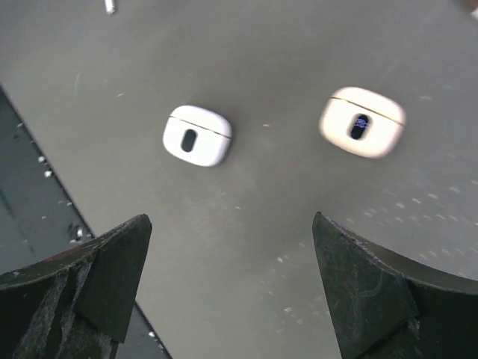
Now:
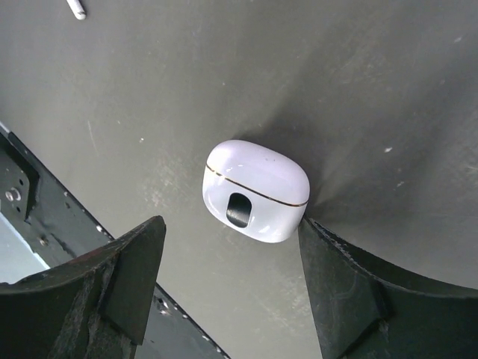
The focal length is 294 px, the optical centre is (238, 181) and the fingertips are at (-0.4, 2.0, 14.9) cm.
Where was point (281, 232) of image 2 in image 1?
[214, 157]
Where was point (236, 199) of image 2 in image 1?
[187, 133]
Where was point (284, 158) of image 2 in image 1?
[217, 115]
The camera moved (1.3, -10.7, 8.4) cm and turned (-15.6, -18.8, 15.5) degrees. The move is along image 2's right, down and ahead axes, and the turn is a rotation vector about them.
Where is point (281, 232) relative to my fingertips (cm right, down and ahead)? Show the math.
In image 1: (214, 157)
Lens distortion: small
Without the rotation = (214, 157) rotated by (15.6, 18.8, -15.5) degrees = (295, 65)
Shift in y = 65 − 232 = -167 px
Pixels from centre = 65 − 181 = -116 px
Depth = (focal length × move down − pixels from centre × move ahead) / shift = (294 × (-10.7) − (-116) × 8.4) / (-167) = (-3145.8 − (-974.4)) / (-167) = -2171.4 / (-167) = 13.0 cm
Right of the camera = (x − centre x) × depth / focal length = (281 − 238) × 13.0 / 294 = 1.9 cm
Down from the camera = (y − centre y) × depth / focal length = (232 − 181) × 13.0 / 294 = 2.3 cm
Offset = (right, down, depth) − fingertips = (1.9, 2.3, 13.0) − (-0.4, 2.0, 14.9) = (2.3, 0.3, -1.9) cm
If I closed now, would that point be between the fingertips? maybe
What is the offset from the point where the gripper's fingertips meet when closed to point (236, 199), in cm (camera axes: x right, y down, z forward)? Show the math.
In image 1: (187, 133)
Lens distortion: small
Without the rotation = (187, 133) rotated by (15.6, 18.8, -15.5) degrees = (260, 50)
Shift in y = 50 − 199 = -149 px
Pixels from centre = 50 − 181 = -131 px
Depth = (focal length × move down − pixels from centre × move ahead) / shift = (294 × (-10.7) − (-131) × 8.4) / (-149) = (-3145.8 − (-1100.4)) / (-149) = -2045.4 / (-149) = 13.7 cm
Right of the camera = (x − centre x) × depth / focal length = (236 − 238) × 13.7 / 294 = -0.1 cm
Down from the camera = (y − centre y) × depth / focal length = (199 − 181) × 13.7 / 294 = 0.8 cm
Offset = (right, down, depth) − fingertips = (-0.1, 0.8, 13.7) − (-0.4, 2.0, 14.9) = (0.3, -1.2, -1.2) cm
If I closed now, would that point be between the fingertips? maybe
